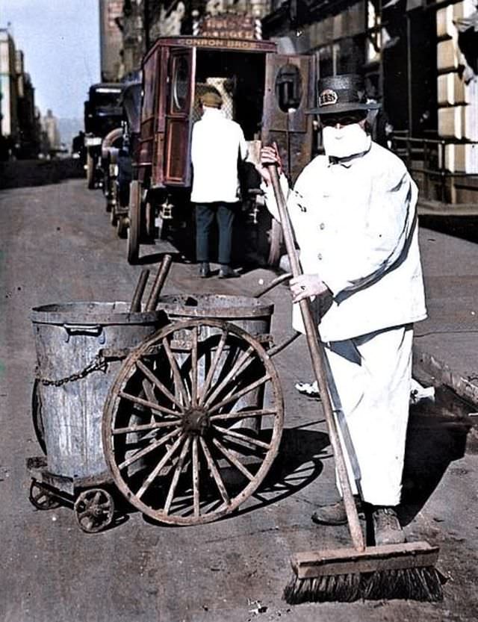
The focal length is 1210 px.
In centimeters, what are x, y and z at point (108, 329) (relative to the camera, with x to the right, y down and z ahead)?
(-57, 8, 529)

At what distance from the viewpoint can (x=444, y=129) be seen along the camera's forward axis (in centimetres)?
2203

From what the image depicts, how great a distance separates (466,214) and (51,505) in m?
14.6

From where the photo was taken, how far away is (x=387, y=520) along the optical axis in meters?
5.12

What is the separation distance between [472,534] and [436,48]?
60.2 feet

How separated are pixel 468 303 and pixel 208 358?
630 centimetres

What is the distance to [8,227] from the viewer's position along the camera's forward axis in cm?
1914

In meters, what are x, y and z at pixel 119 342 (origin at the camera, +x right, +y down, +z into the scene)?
(-0.52, 0.14, 5.31)

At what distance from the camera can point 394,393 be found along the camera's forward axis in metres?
5.14

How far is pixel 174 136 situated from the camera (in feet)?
46.3

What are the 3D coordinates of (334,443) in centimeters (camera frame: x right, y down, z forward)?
(39, 54, 490)

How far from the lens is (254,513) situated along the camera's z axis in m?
5.70

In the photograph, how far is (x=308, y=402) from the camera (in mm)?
8039

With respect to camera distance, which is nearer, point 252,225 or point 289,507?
point 289,507

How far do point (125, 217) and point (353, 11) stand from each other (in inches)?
517

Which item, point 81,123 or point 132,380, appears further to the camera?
point 81,123

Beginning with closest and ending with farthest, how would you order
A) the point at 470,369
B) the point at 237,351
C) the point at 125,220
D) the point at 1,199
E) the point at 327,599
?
the point at 327,599 < the point at 237,351 < the point at 470,369 < the point at 125,220 < the point at 1,199

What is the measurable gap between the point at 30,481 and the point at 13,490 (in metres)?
0.14

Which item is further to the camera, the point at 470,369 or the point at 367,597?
the point at 470,369

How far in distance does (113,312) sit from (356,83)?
1654mm

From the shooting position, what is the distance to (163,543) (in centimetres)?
530

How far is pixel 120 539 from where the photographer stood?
5.35 m

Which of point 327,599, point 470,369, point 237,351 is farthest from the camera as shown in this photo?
point 470,369
